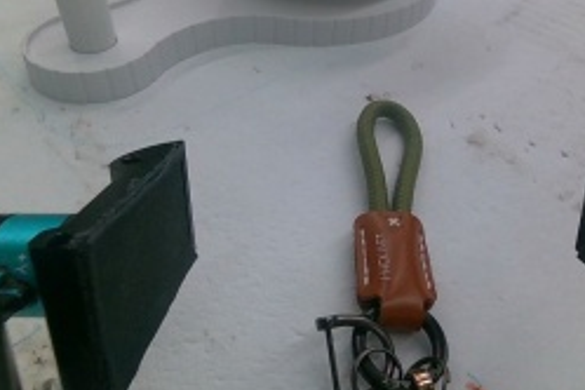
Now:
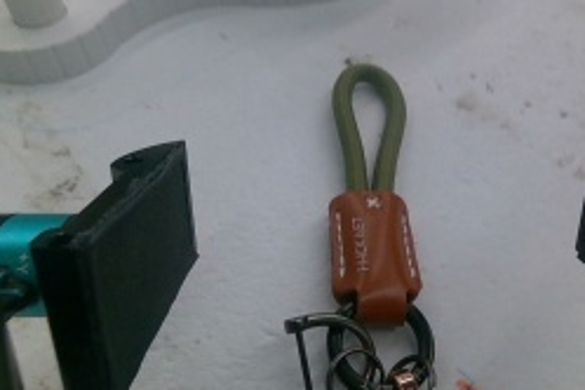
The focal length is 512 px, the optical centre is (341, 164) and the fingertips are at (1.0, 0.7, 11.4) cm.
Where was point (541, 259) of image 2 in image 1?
[543, 280]
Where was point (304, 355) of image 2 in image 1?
[332, 351]
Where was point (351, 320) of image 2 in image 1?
[374, 323]
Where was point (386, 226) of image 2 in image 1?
[405, 243]
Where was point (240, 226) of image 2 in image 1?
[272, 238]
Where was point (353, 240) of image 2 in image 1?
[376, 253]
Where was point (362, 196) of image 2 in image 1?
[384, 215]
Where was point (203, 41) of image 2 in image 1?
[238, 73]
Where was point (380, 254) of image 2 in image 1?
[401, 266]
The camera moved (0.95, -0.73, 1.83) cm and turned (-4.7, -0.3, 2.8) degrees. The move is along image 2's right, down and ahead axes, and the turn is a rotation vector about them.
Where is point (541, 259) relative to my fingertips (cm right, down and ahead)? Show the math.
In image 1: (543, 280)
Lens distortion: small
With the camera's turn undone = (543, 280) rotated by (4.7, 0.3, -2.8) degrees = (548, 227)
Disparity in y = 227 - 259 = -32 px
Pixels from centre = 227 - 164 = 63 px
Depth = (focal length × move down - pixels from centre × move ahead) / disparity = (512 × (-0.73) - 63 × 1.83) / (-32) = (-373.76 - 115.29) / (-32) = -489.05 / (-32) = 15.3 cm
Right of the camera = (x - centre x) × depth / focal length = (541 - 341) × 15.3 / 512 = 6.0 cm
Down from the camera = (y - centre y) × depth / focal length = (259 - 164) × 15.3 / 512 = 2.8 cm
Offset = (right, down, depth) - fingertips = (6.0, 2.8, 15.3) - (1.0, 0.7, 11.4) = (5.0, 2.1, 3.9) cm
Between the fingers? no
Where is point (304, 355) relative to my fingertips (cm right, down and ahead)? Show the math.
In image 1: (332, 351)
Lens distortion: small
With the camera's turn undone = (332, 351) rotated by (4.7, 0.3, -2.8) degrees = (343, 305)
Disparity in y = 305 - 355 = -50 px
Pixels from centre = 305 - 164 = 141 px
Depth = (focal length × move down - pixels from centre × move ahead) / disparity = (512 × (-0.73) - 141 × 1.83) / (-50) = (-373.76 - 258.03) / (-50) = -631.79 / (-50) = 12.6 cm
Right of the camera = (x - centre x) × depth / focal length = (304 - 341) × 12.6 / 512 = -0.9 cm
Down from the camera = (y - centre y) × depth / focal length = (355 - 164) × 12.6 / 512 = 4.7 cm
Offset = (right, down, depth) - fingertips = (-0.9, 4.7, 12.6) - (1.0, 0.7, 11.4) = (-1.9, 4.0, 1.2) cm
Between the fingers? no
